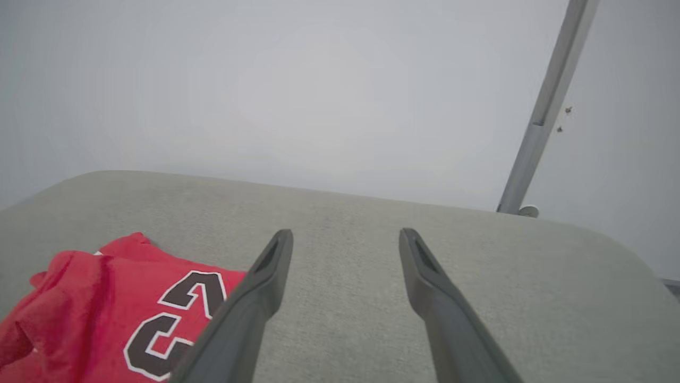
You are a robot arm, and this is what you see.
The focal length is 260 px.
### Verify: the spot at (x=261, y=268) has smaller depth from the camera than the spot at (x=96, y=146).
yes

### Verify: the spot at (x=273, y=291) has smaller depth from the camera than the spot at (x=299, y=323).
yes

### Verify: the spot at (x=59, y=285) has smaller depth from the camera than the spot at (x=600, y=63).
yes

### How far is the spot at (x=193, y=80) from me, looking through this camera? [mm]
599mm or so.

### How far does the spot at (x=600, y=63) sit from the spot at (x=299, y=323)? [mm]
~645mm

